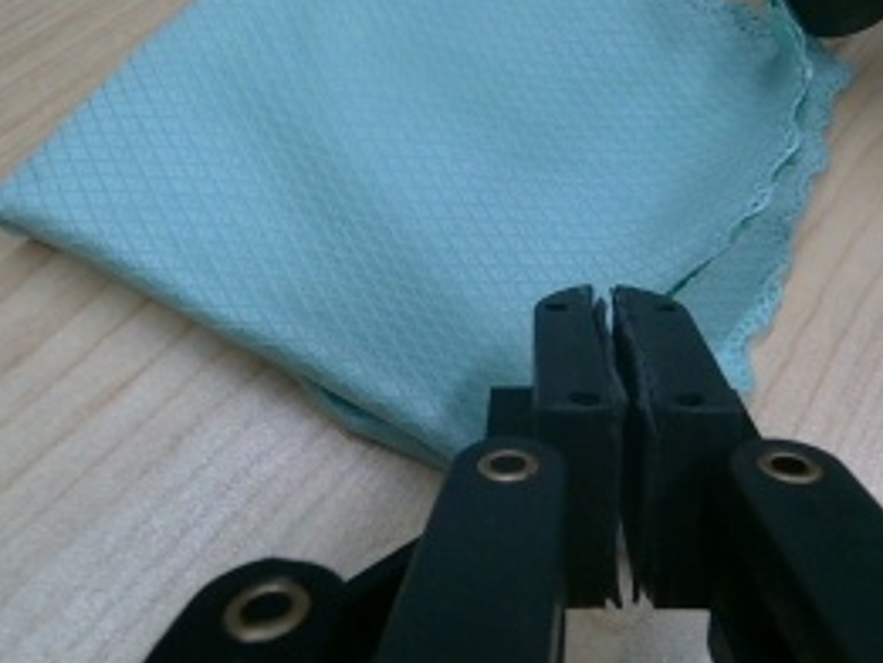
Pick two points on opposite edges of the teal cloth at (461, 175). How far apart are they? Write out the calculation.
True size ≈ 12.2 cm
Edges: (135, 58), (777, 290)
Size in the image = √((777 - 135)² + (290 - 58)²) = 683 px
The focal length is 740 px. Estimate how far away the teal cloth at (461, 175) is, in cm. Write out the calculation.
Distance from the camera = focal length × true size / size in the image = 740 × 12.2 / 683 = 13.2 cm
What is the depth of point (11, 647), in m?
0.099
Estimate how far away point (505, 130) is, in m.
0.139
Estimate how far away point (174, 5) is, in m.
0.160
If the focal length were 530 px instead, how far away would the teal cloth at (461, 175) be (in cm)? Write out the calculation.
Distance from the camera = focal length × true size / size in the image = 530 × 12.2 / 683 = 9.5 cm
